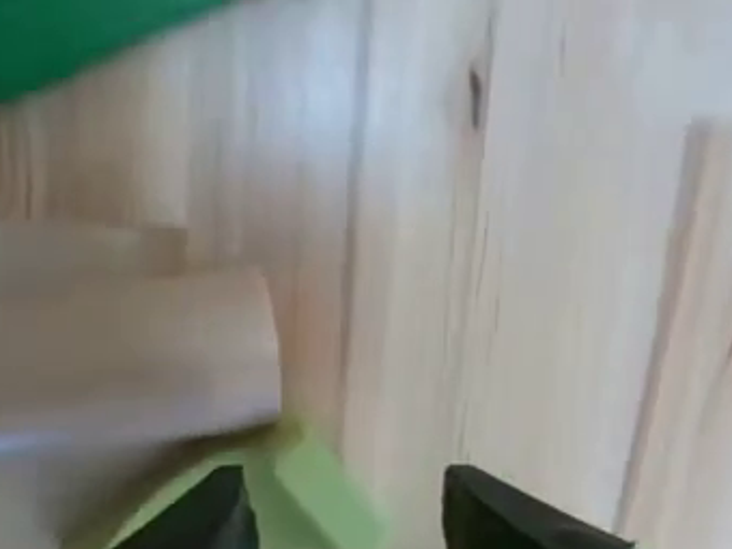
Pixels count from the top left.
**Question:** What is the current distance between the fingertips and the tan cylinder at [128, 362]?
**Answer:** roughly 4.4cm

